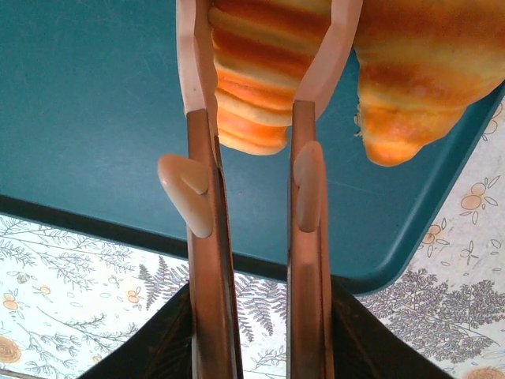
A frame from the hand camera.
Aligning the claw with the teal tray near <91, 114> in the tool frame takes 104 mm to the left and 29 mm up.
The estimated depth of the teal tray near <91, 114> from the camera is 192 mm.
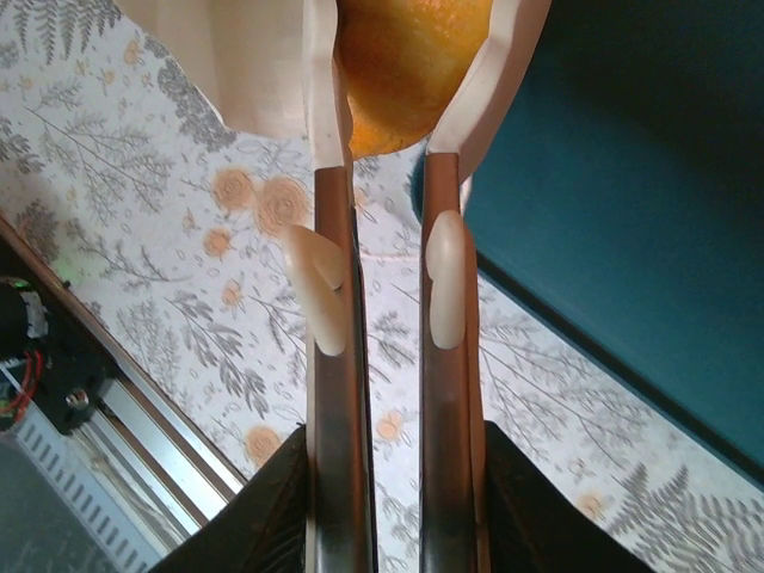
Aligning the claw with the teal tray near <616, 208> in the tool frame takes 116 mm to the right and 3 mm up.
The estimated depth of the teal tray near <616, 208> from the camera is 236 mm.
